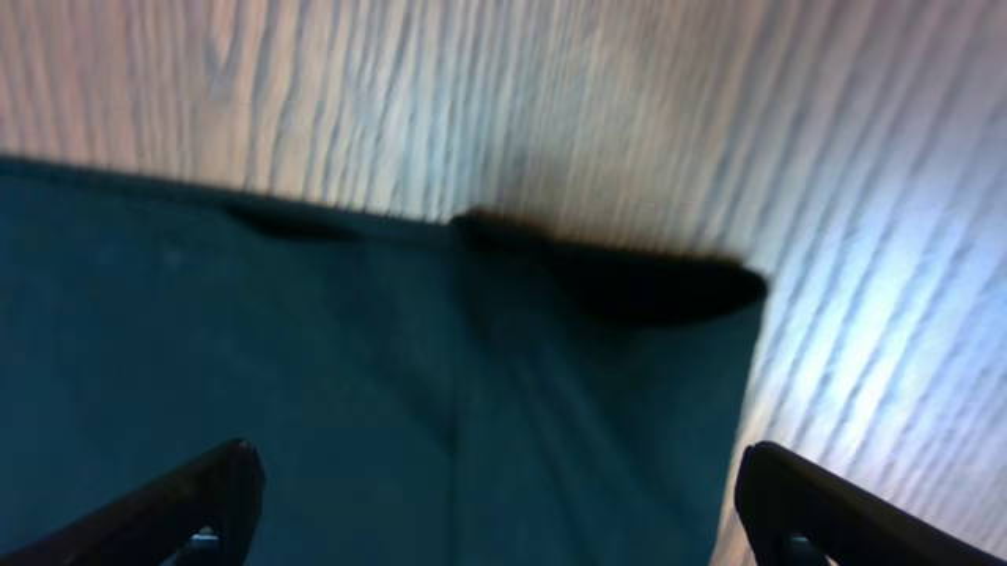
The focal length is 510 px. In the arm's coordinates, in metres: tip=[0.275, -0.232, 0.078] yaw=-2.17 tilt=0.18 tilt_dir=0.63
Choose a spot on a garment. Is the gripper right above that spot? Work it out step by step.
Garment: at (474, 376)
Spot straight below the gripper: (542, 294)
Error right in the image: about -0.025 m
Error up in the image: about -0.035 m
Image right, in the arm's axes = (cos(yaw), sin(yaw)) = (cos(-2.17), sin(-2.17)) = (-0.564, -0.826)
Image up, in the arm's axes = (-sin(yaw), cos(yaw)) = (0.826, -0.564)
Move = error right * image right + error up * image up = -0.025 * (-0.564, -0.826) + (-0.035) * (0.826, -0.564) = (-0.015, 0.040) m
Target = tip + move = (0.275, -0.232) + (-0.015, 0.040) = (0.260, -0.192) m
Length of the move = sqrt((-0.015)^2 + 0.040^2) = 0.043 m
Lined up (within 0.02 m)? 0.043 >= 0.02, so no
